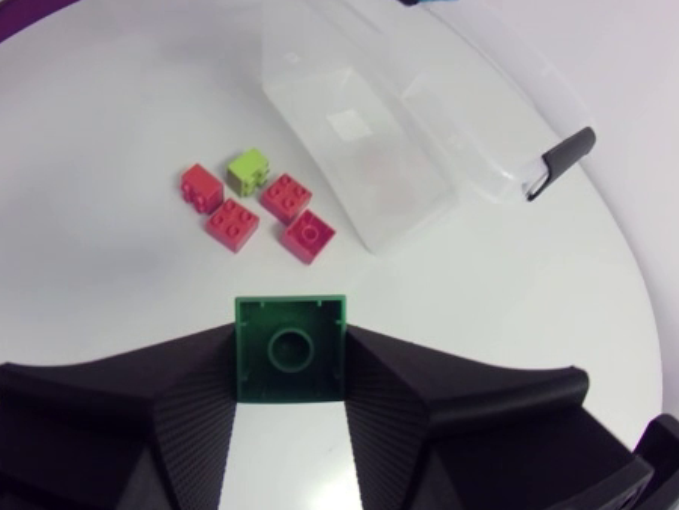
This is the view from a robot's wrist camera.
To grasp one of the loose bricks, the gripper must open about 3.4 cm.
